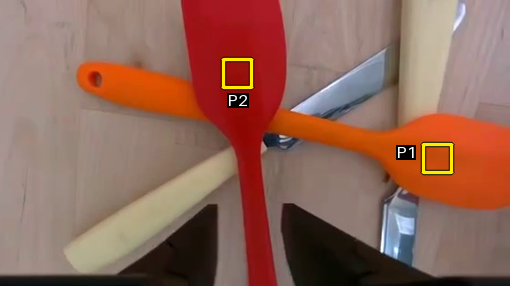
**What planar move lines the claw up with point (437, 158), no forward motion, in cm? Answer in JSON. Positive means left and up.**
{"left_cm": -8.7, "up_cm": 1.3}

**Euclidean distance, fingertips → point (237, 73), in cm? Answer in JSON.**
{"result_cm": 5.6}

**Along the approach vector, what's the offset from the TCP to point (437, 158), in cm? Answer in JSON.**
{"result_cm": 2.8}

